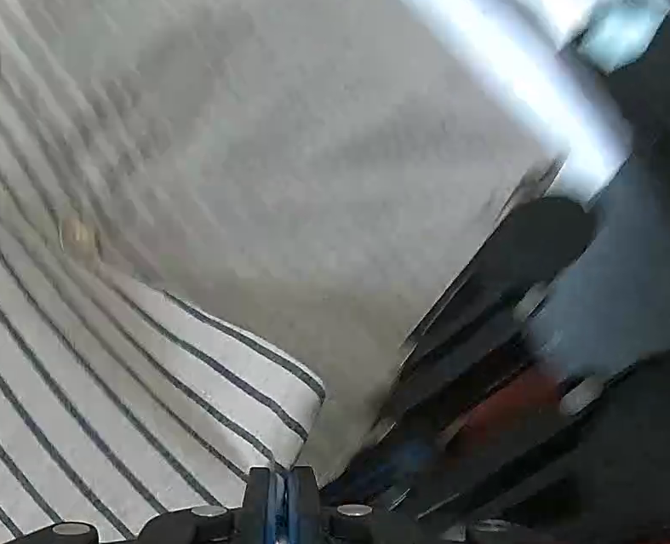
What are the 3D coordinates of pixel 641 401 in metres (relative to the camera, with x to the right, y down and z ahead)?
(0.077, 0.030, 0.145)

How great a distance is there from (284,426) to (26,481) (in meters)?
0.095

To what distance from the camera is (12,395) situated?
18.4cm

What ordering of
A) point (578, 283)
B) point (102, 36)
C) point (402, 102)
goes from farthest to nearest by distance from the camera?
point (402, 102) > point (102, 36) > point (578, 283)

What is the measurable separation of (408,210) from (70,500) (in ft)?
0.676

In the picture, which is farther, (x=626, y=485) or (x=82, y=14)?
(x=82, y=14)

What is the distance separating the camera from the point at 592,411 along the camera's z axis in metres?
0.152

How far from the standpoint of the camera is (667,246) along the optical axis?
0.519 feet

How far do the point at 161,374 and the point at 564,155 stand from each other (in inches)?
12.78

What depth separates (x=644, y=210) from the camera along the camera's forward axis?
0.555 ft

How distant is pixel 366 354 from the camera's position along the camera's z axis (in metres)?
0.264

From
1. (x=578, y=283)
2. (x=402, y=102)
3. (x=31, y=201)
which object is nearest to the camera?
(x=578, y=283)

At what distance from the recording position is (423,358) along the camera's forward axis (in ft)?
0.663

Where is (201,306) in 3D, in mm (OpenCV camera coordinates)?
(-51, 13, 242)

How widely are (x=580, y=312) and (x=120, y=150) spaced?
0.186 metres

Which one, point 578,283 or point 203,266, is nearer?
point 578,283

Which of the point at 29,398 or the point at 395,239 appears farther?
the point at 395,239

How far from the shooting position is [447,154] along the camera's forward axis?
1.149ft

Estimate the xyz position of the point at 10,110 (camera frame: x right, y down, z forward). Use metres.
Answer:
(-0.128, -0.068, 0.228)

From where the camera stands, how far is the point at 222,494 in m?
0.208

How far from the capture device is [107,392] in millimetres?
204

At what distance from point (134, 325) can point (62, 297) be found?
0.093 ft

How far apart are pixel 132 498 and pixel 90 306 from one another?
0.228ft
